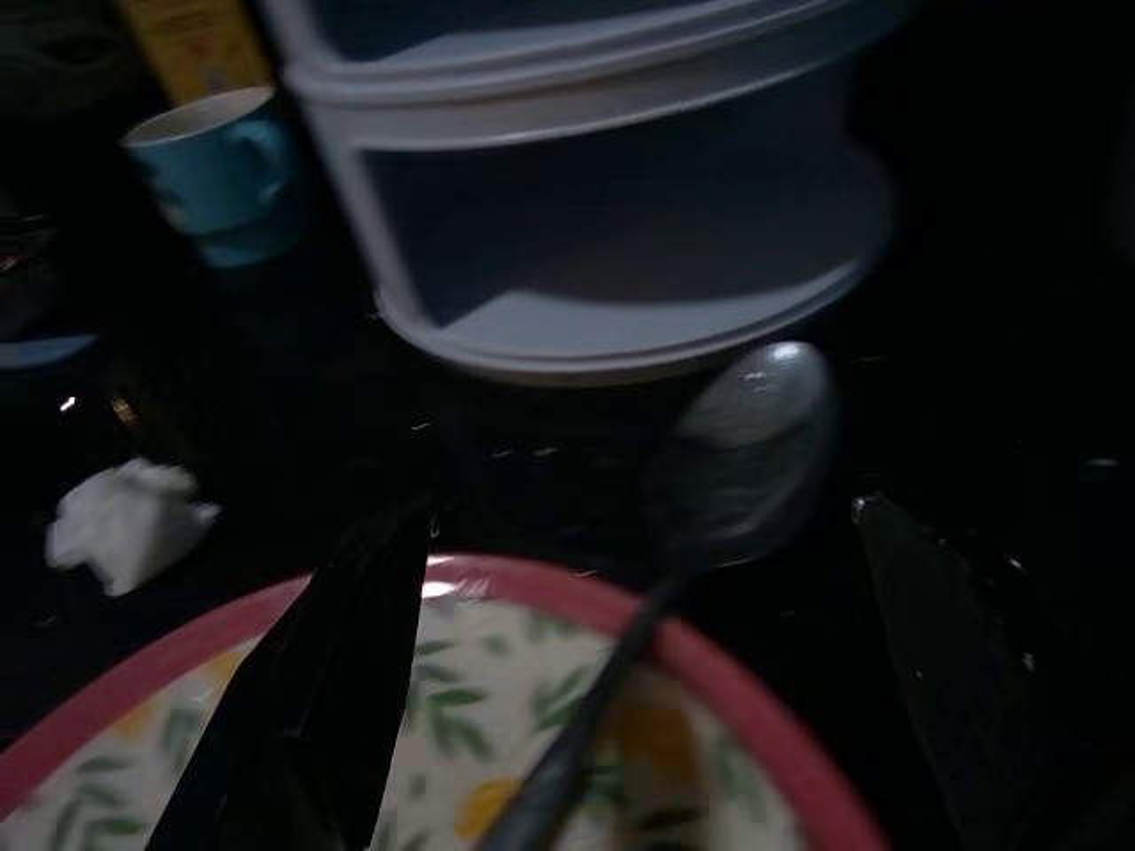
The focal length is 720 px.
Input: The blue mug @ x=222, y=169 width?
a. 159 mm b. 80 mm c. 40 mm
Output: b. 80 mm
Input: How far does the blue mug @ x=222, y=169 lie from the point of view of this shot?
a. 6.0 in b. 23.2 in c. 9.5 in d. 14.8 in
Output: d. 14.8 in
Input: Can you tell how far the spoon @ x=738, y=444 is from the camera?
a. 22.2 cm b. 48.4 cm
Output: a. 22.2 cm
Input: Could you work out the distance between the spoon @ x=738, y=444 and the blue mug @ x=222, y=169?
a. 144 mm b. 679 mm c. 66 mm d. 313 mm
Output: d. 313 mm
